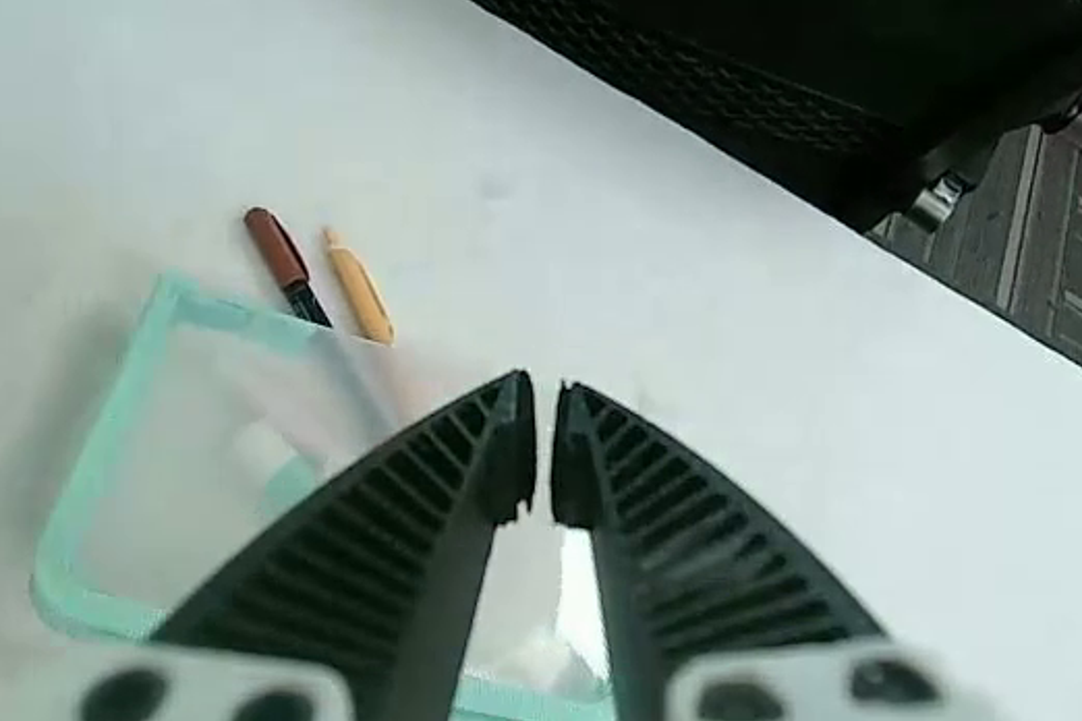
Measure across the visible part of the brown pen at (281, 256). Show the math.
Actual span ≈ 6.0 cm
Edges: (254, 207), (318, 323)
Span in the image = √((318 - 254)² + (323 - 207)²) = 132 px
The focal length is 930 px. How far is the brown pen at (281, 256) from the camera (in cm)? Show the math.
Distance = focal length · actual span / span in the image = 930 · 6.0 / 132 = 42.3 cm
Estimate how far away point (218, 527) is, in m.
0.351
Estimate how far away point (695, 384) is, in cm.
44.6
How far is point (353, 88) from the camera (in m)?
0.473
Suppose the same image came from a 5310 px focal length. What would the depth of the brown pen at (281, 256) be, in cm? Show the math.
Distance = focal length · actual span / span in the image = 5310 · 6.0 / 132 = 241.4 cm
